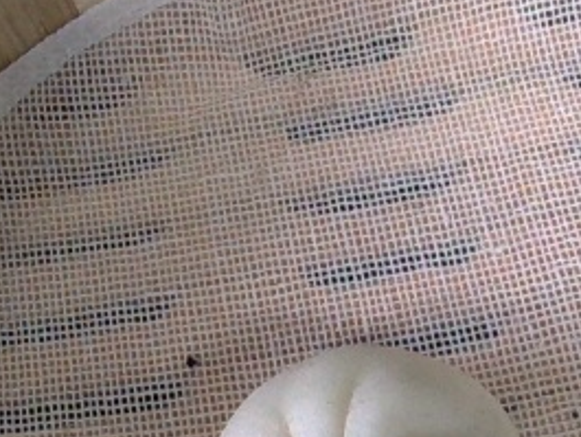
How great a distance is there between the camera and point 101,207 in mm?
143

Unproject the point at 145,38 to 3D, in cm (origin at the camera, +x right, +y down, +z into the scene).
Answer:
(-2.4, -2.9, 14.9)

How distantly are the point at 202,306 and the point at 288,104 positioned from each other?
37mm

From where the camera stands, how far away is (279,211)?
0.470 ft

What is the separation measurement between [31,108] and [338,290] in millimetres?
57

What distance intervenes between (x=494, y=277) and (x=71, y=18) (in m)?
0.078

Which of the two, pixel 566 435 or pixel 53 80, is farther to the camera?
pixel 53 80

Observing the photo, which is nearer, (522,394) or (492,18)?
(522,394)

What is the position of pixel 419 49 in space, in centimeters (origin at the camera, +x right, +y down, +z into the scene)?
(2.2, -2.8, 15.1)

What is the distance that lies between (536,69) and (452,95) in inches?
0.57

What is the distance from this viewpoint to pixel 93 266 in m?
0.140

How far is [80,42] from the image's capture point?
145 millimetres

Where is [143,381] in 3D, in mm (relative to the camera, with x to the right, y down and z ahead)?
(-23, 25, 134)

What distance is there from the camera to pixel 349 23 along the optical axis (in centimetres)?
15.2

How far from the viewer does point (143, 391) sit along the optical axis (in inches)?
5.19

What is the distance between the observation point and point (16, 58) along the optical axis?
142 millimetres

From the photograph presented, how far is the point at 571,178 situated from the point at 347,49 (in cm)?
4.3

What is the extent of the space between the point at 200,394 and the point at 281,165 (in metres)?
0.040

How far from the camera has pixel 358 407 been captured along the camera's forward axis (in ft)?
0.315

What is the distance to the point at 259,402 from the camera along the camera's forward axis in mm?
106
